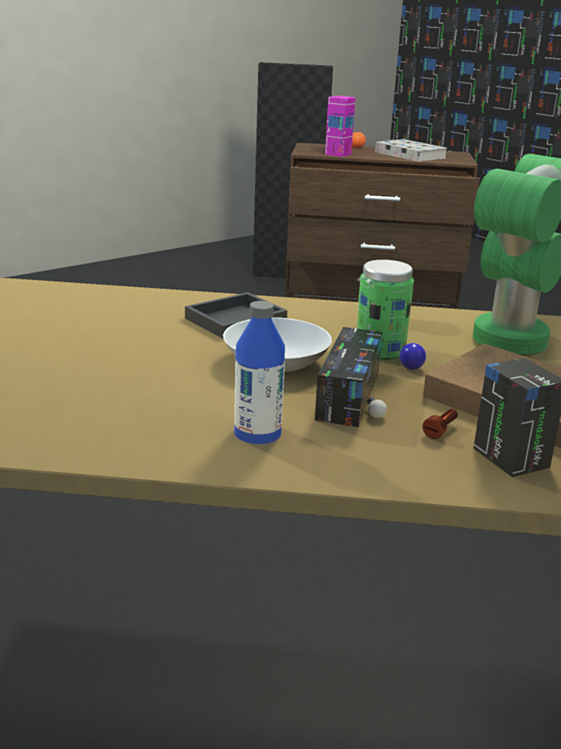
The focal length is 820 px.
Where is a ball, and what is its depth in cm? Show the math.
Position in the image: (413, 356)
Edge pixels: (399, 356), (426, 356)
Size in pixels = 426 - 399 = 27 px
Real size ~ 4.1 cm
Distance from the camera = focal length * real size / size in pixels = 820 * 4.1 / 27 = 124.5 cm
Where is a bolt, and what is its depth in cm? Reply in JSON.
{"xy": [438, 424], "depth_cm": 109.9}
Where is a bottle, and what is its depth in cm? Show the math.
Position in the image: (259, 378)
Edge pixels: (256, 443), (262, 302)
Size in pixels = sqrt((262 - 256)**2 + (443 - 302)**2) = 141 px
Real size ~ 18.9 cm
Distance from the camera = focal length * real size / size in pixels = 820 * 18.9 / 141 = 109.9 cm
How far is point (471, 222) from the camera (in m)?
2.69
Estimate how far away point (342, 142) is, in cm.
281.6
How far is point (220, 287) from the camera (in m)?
4.11
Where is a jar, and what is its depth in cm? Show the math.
Position in the image: (386, 303)
Edge pixels: (358, 306), (410, 312)
Size in pixels = sqrt((410 - 358)**2 + (312 - 306)**2) = 52 px
Real size ~ 8.5 cm
Distance from the camera = focal length * real size / size in pixels = 820 * 8.5 / 52 = 134.0 cm
